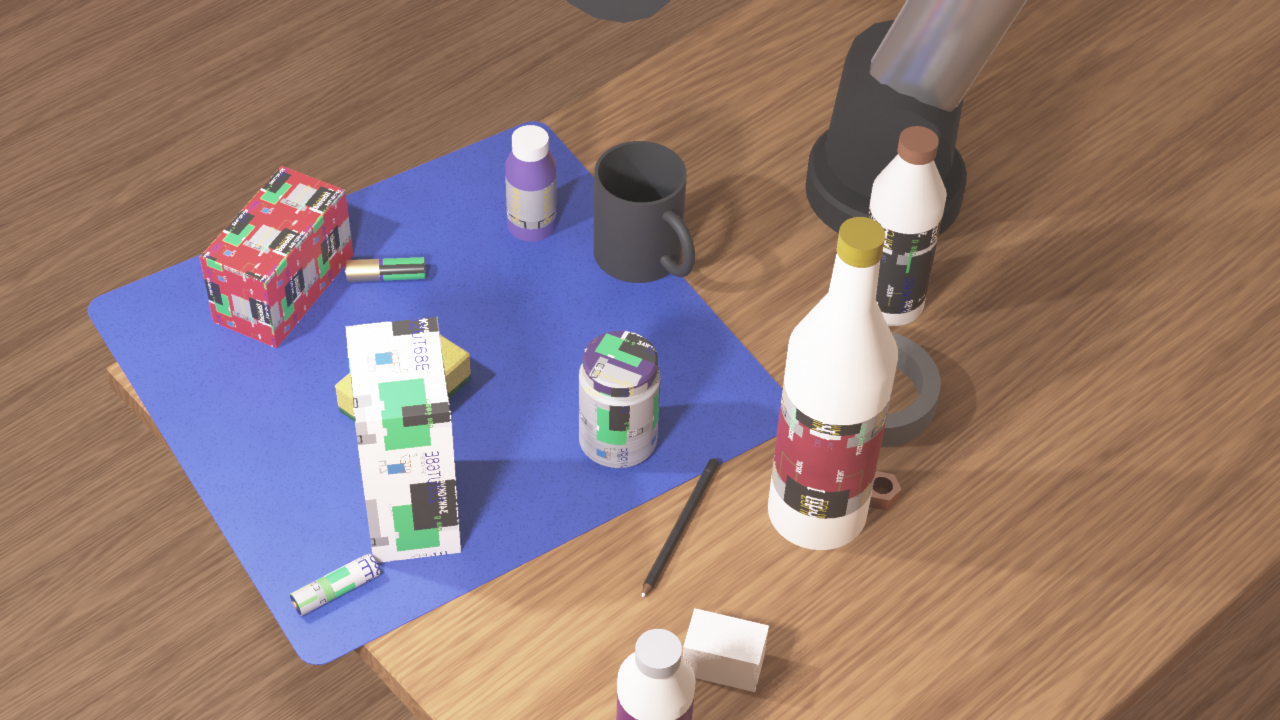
What is the distance between the camera and the jar at pixel column 619, row 399? No need to be exact. Tell me briefly.
1.4 metres.
depth of the surface at column 914, row 39
No need to be exact. Tell me briefly.
The surface at column 914, row 39 sits about 1.5 metres away.
Is distance camera to the bottle at pixel column 908, row 224 smaller than 0.79 metres?
No.
What depth does the camera see the mug at pixel column 637, row 227 at? No need to be exact. Tell me briefly.
Depth: 1.6 metres.
Could you work out the distance between the mug at pixel column 637, row 227 and the bottle at pixel column 908, row 224? No need to be exact. Tell me briefly.
About 0.2 metres, straight-line.
Report the depth value at the nut at pixel column 888, row 485. No need to be exact. Tell me briefly.
It's about 1.5 metres away.
distance the jar at pixel column 619, row 399 and the nut at pixel column 888, row 485
No need to be exact. Tell me briefly.
Somewhere around 0.2 metres.
Which is the more faraway one, the surface at column 119, row 267 or the surface at column 221, row 501? Tell me briefly.
Farther: the surface at column 119, row 267
